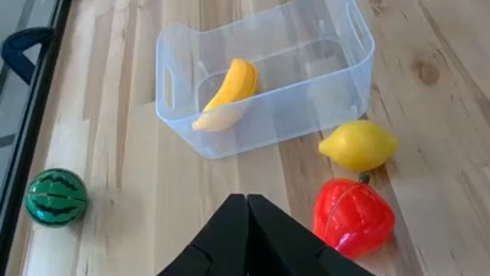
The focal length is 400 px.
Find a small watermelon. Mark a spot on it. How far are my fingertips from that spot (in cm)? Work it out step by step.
Where the fingertips would meet: pixel (253, 215), depth ≈ 11.0 cm
Small watermelon: pixel (56, 198), depth ≈ 40.1 cm
Ahead = object depth - fingertip depth = 40.1 - 11.0 = 29.1 cm
Right of the fingertips ≈ -17.2 cm
Down from the fingertips ≈ 3.3 cm
Total distance = √(ahead² + right² + down²) = √(29.1² + (-17.2)² + 3.3²) = 34.0 cm
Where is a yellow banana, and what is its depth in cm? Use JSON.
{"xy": [239, 85], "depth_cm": 40.9}
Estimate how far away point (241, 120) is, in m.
0.363
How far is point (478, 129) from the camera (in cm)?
33.1
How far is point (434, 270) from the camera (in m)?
0.289
